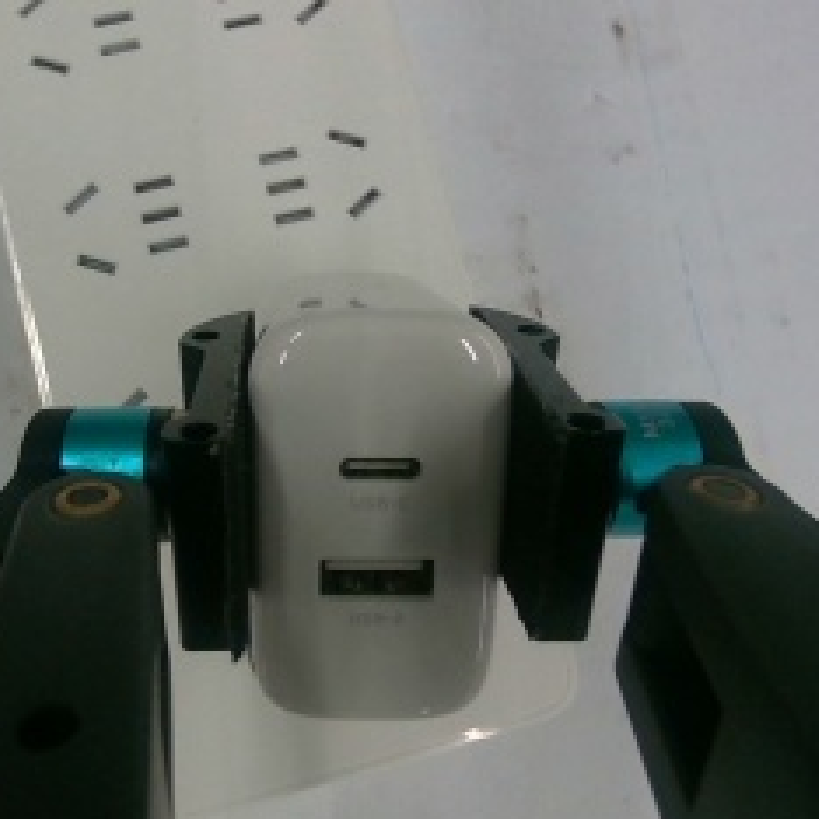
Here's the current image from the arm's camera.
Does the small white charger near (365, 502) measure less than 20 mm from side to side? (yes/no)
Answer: No
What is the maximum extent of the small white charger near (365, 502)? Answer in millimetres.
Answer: 54 mm
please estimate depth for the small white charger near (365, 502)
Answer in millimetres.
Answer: 95 mm
